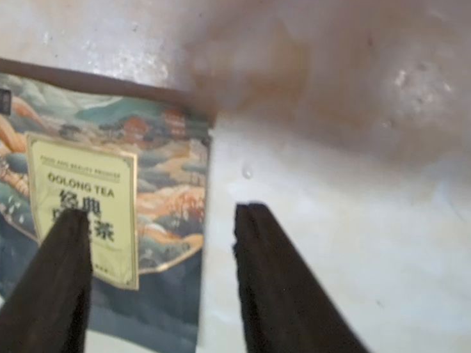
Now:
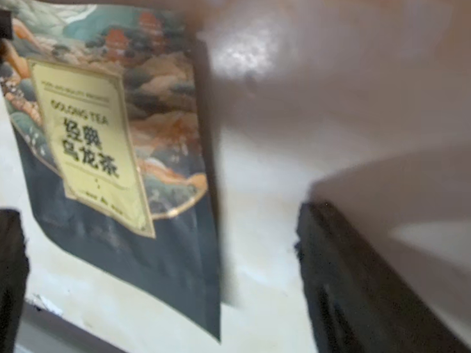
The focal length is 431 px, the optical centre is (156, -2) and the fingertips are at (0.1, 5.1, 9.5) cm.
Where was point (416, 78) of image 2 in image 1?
[371, 174]
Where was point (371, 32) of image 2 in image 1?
[346, 142]
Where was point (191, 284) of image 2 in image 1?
[169, 326]
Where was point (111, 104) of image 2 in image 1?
[121, 179]
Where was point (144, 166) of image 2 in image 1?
[142, 230]
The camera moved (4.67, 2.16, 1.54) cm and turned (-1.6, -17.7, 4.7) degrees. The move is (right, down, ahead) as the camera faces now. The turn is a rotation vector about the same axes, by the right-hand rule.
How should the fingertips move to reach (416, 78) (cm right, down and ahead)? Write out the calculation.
Match in image 1: (371, 174)
Lens distortion: small
Corrected for the turn = (371, 174) rotated by (1.6, 17.7, -4.7) degrees = (589, 174)
Disparity in x = 589 − 416 = 173 px
Pixels from centre = 589 − 156 = 433 px
Depth = (focal length × move right − pixels from centre × move ahead) / disparity = (431 × 4.67 − 433 × 1.54) / 173 = (2012.77 − 666.82) / 173 = 1345.95 / 173 = 7.8 cm
Right of the camera = (x − centre x) × depth / focal length = (416 − 156) × 7.8 / 431 = 4.7 cm
Down from the camera = (y − centre y) × depth / focal length = (78 − (-2)) × 7.8 / 431 = 1.4 cm
From the fingertips = (right, down, depth) − fingertips = (4.7, 1.4, 7.8) − (0.1, 5.1, 9.5) = (4.6, -3.7, -1.7) cm
Would the fingertips close on that exact spot? no
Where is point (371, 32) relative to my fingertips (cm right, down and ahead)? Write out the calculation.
Match in image 1: (346, 142)
Lens distortion: small
Corrected for the turn = (346, 142) rotated by (1.6, 17.7, -4.7) degrees = (548, 134)
Disparity in x = 548 − 371 = 177 px
Pixels from centre = 548 − 156 = 392 px
Depth = (focal length × move right − pixels from centre × move ahead) / disparity = (431 × 4.67 − 392 × 1.54) / 177 = (2012.77 − 603.68) / 177 = 1409.09 / 177 = 8.0 cm
Right of the camera = (x − centre x) × depth / focal length = (371 − 156) × 8.0 / 431 = 4.0 cm
Down from the camera = (y − centre y) × depth / focal length = (32 − (-2)) × 8.0 / 431 = 0.6 cm
From the fingertips = (right, down, depth) − fingertips = (4.0, 0.6, 8.0) − (0.1, 5.1, 9.5) = (3.9, -4.5, -1.5) cm
Would the fingertips close on that exact spot? no
